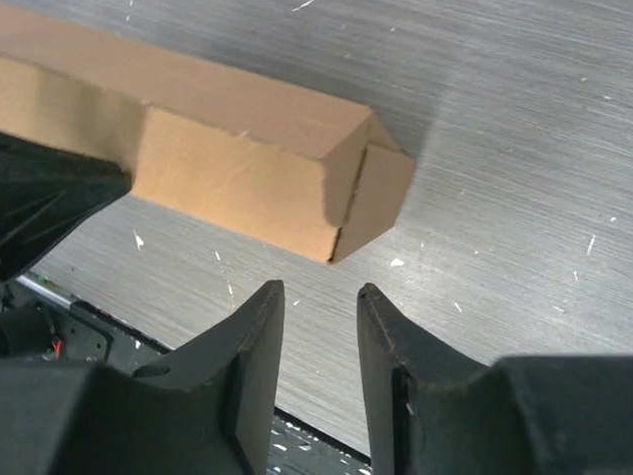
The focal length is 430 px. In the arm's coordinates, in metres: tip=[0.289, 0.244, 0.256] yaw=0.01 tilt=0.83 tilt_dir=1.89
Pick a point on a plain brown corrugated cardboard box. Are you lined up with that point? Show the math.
Plain brown corrugated cardboard box: pixel (300, 179)
Spot straight below the gripper: (410, 235)
Offset right in the image ≈ -0.030 m
Offset up in the image ≈ 0.041 m
Image right, in the arm's axes = (cos(yaw), sin(yaw)) = (cos(0.01), sin(0.01)) = (1.000, 0.010)
Image up, in the arm's axes = (-sin(yaw), cos(yaw)) = (-0.010, 1.000)
Move = offset right * image right + offset up * image up = -0.030 * (1.000, 0.010) + 0.041 * (-0.010, 1.000) = (-0.030, 0.041) m
New position = tip + move = (0.289, 0.244) + (-0.030, 0.041) = (0.259, 0.285) m
Distance to move = sqrt((-0.030)^2 + 0.041^2) = 0.051 m
Lined up (within 0.02 m)? 0.051 >= 0.02, so no
